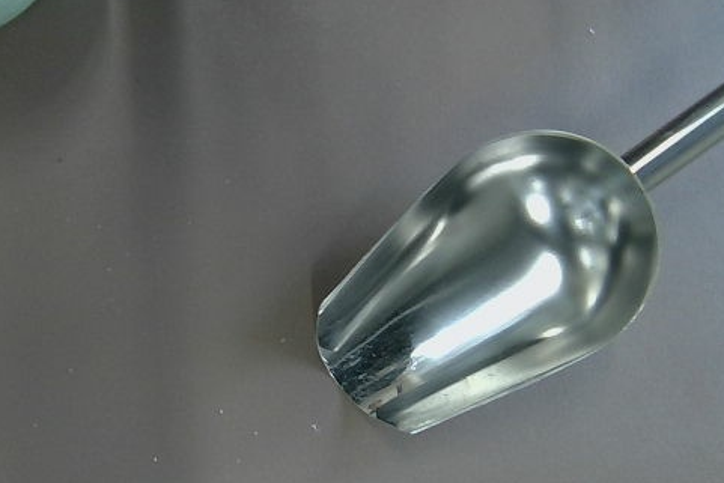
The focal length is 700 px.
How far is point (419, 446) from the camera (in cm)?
32.4
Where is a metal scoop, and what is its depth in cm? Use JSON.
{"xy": [494, 282], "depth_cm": 29.8}
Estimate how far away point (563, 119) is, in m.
0.325
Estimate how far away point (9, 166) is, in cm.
32.0
